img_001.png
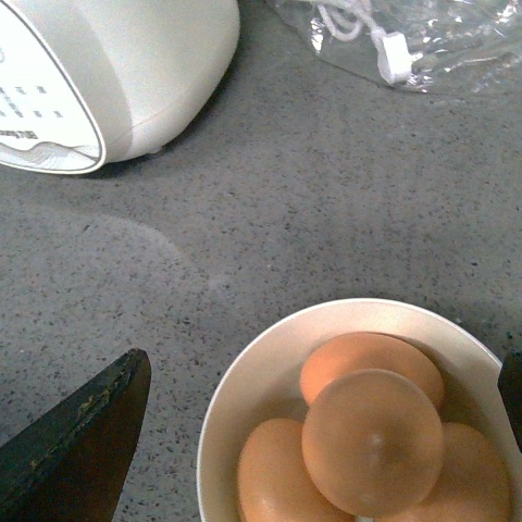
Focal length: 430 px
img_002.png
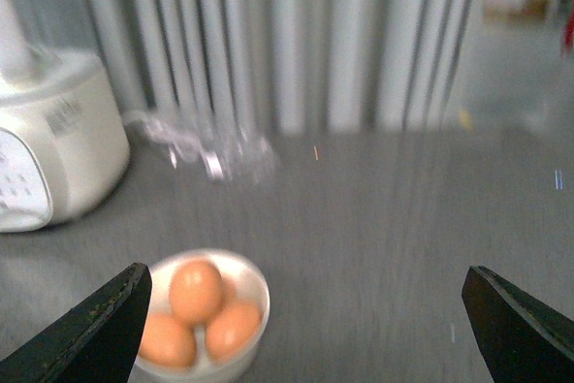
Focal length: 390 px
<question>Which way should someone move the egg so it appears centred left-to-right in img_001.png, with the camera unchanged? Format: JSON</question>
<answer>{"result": "left"}</answer>
